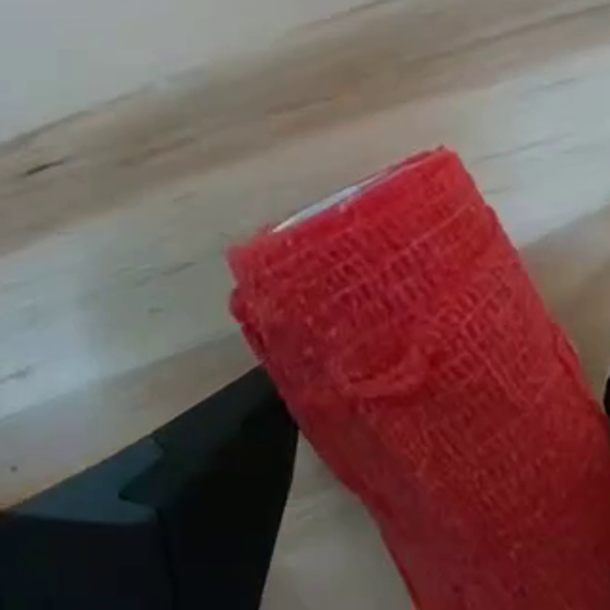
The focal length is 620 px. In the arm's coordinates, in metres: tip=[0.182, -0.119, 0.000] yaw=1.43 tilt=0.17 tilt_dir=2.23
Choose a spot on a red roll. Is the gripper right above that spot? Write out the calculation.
Red roll: pixel (438, 384)
Where the gripper would land: (453, 383)
Error right in the image ≈ -0.008 m
Error up in the image ≈ 0.011 m
Image right, in the arm's axes = (cos(yaw), sin(yaw)) = (cos(1.43), sin(1.43)) = (0.140, 0.990)
Image up, in the arm's axes = (-sin(yaw), cos(yaw)) = (-0.990, 0.140)
Move = error right * image right + error up * image up = -0.008 * (0.140, 0.990) + 0.011 * (-0.990, 0.140) = (-0.012, -0.006) m
Goal = tip + move = (0.182, -0.119) + (-0.012, -0.006) = (0.170, -0.125) m
Distance to move = sqrt((-0.012)^2 + (-0.006)^2) = 0.013 m
Lined up (within 0.02 m)? 0.013 < 0.02, so yes
